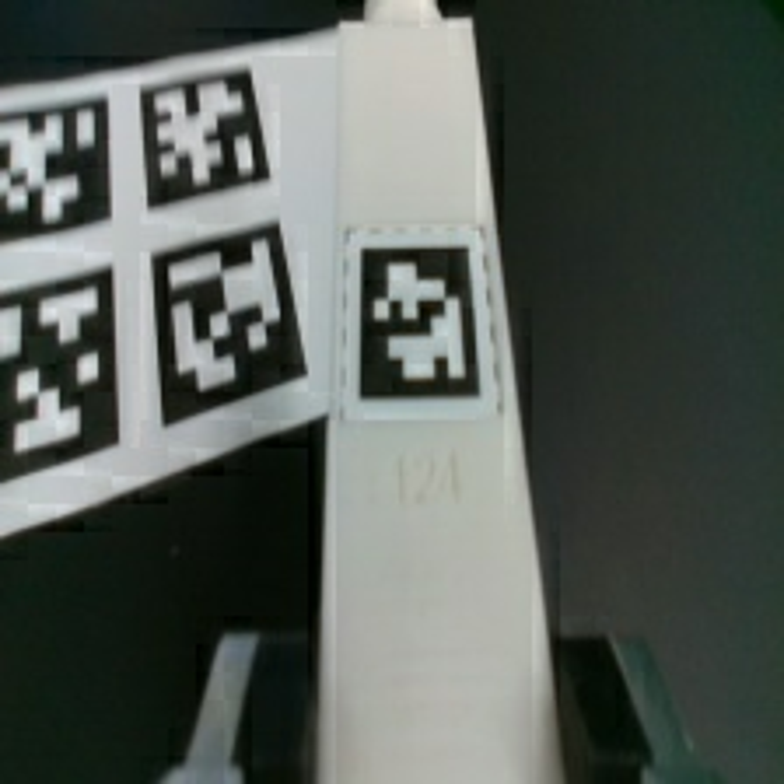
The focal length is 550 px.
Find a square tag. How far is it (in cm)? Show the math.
Pixel: (225, 309)
Edge pixels: (159, 335), (293, 310)
Size in pixels = √((293 − 159)² + (335 − 310)²) = 136 px
Real size ≈ 4.7 cm
Depth = focal length × real size ÷ size in pixels = 550 × 4.7 ÷ 136 = 19.0 cm
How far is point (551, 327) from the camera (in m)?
0.215
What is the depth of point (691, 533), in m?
0.186
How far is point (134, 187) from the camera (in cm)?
22.2
